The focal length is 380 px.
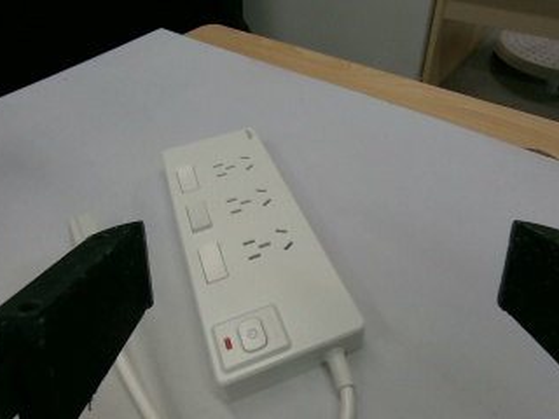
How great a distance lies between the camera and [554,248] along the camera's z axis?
77 mm

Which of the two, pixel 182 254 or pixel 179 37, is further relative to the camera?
pixel 179 37

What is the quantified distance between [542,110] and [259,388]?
64.87 inches

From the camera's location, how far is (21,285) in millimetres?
276

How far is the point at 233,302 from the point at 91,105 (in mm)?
348

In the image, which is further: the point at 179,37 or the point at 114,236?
the point at 179,37

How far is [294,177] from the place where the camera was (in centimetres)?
33.3

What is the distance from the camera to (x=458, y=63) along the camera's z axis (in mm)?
1666

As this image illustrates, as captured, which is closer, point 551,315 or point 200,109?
point 551,315

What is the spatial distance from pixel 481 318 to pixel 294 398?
0.12 metres

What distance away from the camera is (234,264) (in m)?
0.24

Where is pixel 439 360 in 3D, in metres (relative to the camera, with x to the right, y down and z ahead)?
(0.091, 0.086, 0.213)

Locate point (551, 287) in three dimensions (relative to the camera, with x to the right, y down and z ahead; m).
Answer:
(0.057, 0.016, 0.078)

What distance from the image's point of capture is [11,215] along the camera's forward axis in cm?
32.8

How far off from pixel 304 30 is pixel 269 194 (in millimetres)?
1509

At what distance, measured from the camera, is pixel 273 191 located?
0.940 feet

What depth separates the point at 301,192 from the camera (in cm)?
31.9

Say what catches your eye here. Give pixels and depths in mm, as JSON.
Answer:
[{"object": "power strip", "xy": [257, 254], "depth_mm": 247}]
